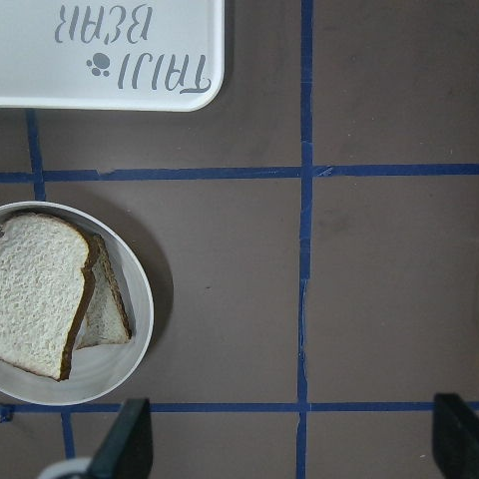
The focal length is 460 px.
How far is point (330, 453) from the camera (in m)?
0.48
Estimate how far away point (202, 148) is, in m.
0.41
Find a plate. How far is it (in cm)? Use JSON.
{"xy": [103, 366], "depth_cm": 45.4}
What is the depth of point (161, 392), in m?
0.47
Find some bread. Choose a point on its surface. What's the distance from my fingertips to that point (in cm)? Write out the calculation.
Where the fingertips would meet: at (288, 406), depth ≈ 16.0 cm
Bread: at (34, 284), depth ≈ 40.7 cm
Forward = object depth - fingertip depth = 40.7 - 16.0 = 24.7 cm
Right of the fingertips ≈ -20.5 cm
Down from the fingertips ≈ -1.8 cm
Straight-line distance = sqrt(forward^2 + right^2 + down^2) = sqrt(24.7^2 + (-20.5)^2 + (-1.8)^2) = 32.1 cm
